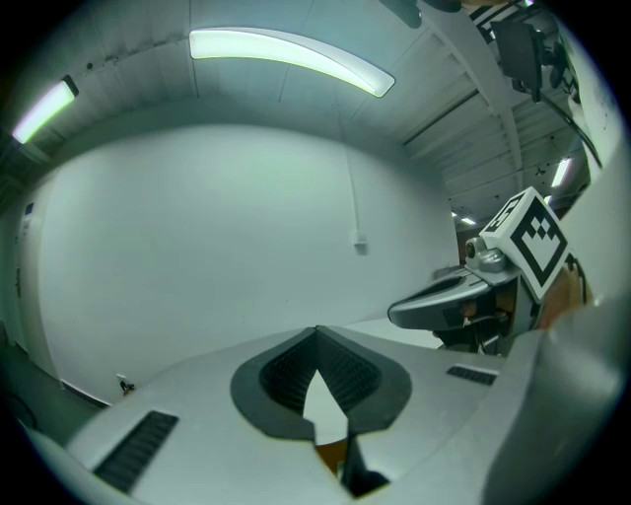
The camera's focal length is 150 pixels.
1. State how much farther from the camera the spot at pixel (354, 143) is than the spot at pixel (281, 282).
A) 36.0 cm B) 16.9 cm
A) 36.0 cm
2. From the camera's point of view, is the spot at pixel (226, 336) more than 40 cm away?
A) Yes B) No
A) Yes
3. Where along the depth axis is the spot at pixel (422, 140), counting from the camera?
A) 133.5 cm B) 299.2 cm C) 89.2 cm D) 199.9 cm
A) 133.5 cm
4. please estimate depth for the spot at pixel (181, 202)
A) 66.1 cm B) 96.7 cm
A) 66.1 cm
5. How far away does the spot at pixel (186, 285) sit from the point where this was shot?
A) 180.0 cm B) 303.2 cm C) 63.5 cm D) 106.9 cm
C) 63.5 cm
